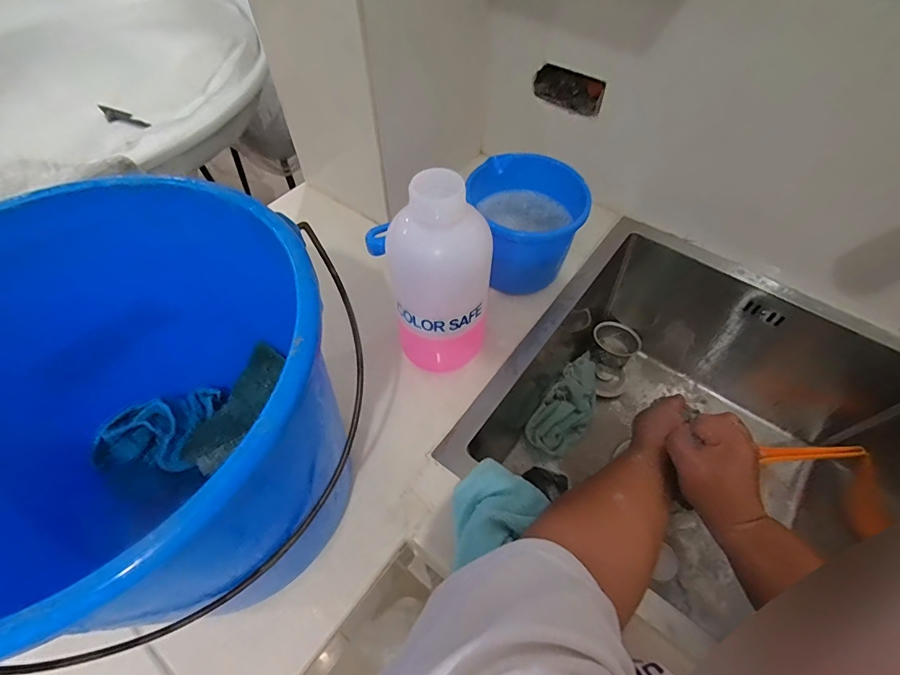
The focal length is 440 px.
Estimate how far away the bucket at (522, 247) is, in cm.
53.6
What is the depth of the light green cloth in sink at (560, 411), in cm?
68.4
